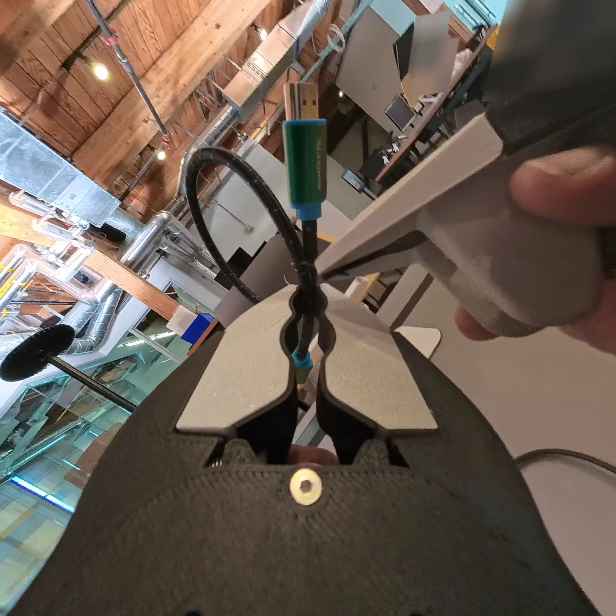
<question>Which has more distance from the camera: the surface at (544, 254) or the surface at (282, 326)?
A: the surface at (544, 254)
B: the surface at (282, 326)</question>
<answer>B</answer>
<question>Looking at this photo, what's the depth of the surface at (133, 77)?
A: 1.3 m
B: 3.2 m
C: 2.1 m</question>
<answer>C</answer>
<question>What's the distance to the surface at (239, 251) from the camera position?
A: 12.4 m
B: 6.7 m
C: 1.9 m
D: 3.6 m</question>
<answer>C</answer>
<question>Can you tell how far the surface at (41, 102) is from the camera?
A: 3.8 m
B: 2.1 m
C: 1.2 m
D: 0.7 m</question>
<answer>B</answer>
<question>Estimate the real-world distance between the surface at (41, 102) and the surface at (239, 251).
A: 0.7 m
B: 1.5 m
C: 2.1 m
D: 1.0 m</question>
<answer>C</answer>
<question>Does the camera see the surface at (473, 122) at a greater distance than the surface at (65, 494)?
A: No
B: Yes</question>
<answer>A</answer>
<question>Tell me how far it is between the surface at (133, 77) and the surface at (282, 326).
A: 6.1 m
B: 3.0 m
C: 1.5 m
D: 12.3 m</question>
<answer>B</answer>
